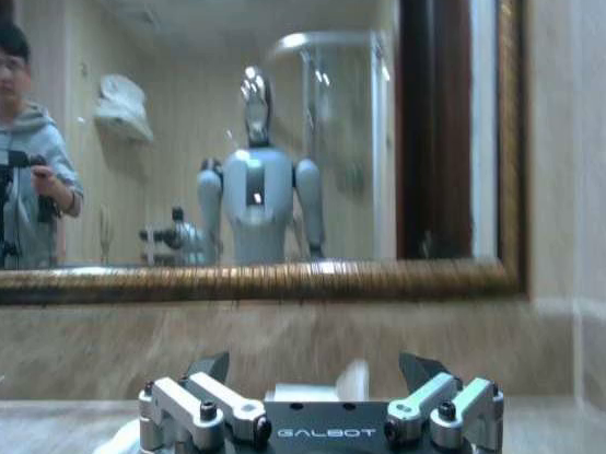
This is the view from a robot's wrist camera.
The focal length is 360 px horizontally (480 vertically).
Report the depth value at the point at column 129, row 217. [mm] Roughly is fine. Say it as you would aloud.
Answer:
One thousand six hundred four millimetres.
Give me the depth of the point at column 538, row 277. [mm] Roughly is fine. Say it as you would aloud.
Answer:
Five hundred ninety-eight millimetres.
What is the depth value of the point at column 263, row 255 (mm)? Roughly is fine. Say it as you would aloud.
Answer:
Nine hundred eighty-two millimetres.
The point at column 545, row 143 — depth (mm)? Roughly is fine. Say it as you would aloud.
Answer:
Six hundred six millimetres.
